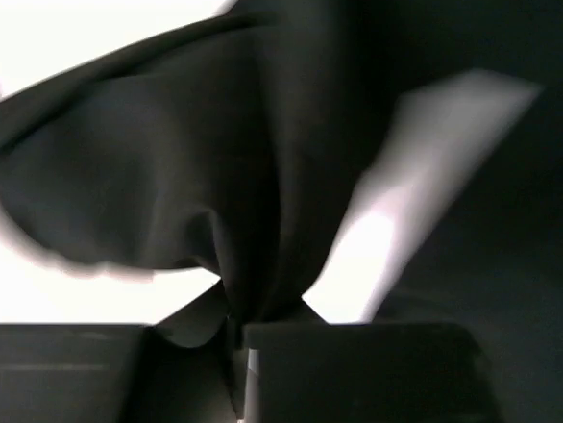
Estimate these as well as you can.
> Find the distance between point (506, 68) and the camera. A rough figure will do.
approx. 17 cm
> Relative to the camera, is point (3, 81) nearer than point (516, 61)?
no
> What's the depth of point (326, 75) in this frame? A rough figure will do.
approx. 19 cm
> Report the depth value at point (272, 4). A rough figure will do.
approx. 21 cm
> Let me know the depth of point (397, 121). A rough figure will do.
approx. 21 cm
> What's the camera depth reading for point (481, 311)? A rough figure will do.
approx. 23 cm
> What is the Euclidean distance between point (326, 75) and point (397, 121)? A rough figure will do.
approx. 5 cm
